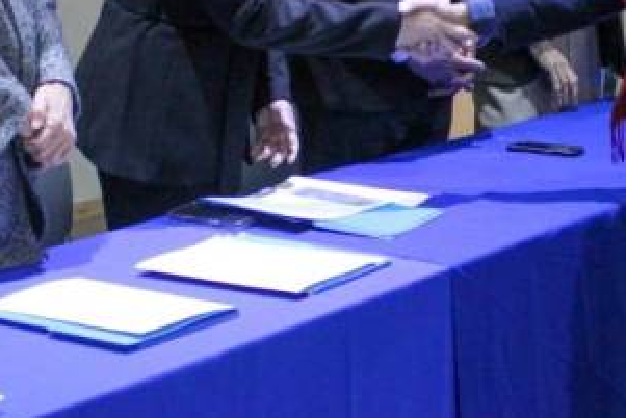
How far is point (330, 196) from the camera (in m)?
2.68
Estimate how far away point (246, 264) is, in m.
2.27
